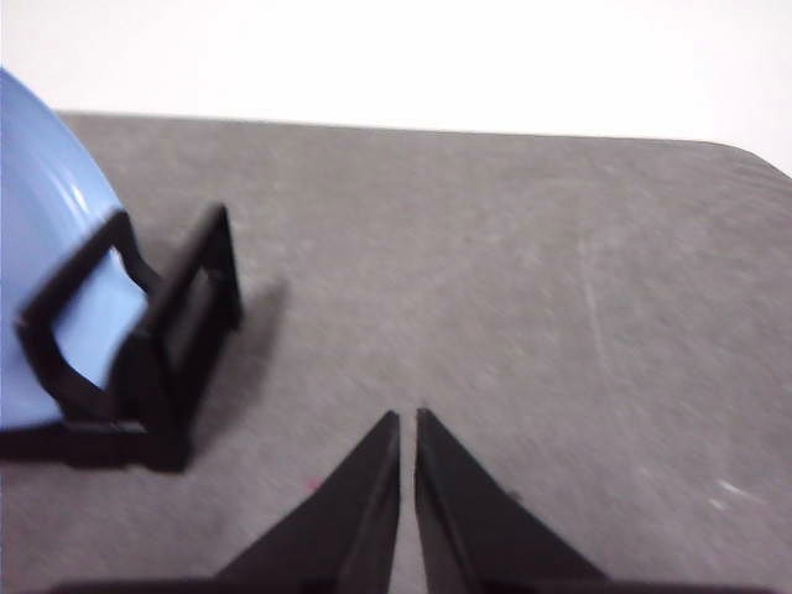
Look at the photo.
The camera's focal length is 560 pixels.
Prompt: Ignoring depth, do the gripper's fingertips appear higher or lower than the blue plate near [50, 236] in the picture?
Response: Lower

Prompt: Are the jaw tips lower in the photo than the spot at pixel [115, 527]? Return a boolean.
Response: False

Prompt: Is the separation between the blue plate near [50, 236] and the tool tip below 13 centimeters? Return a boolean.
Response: False

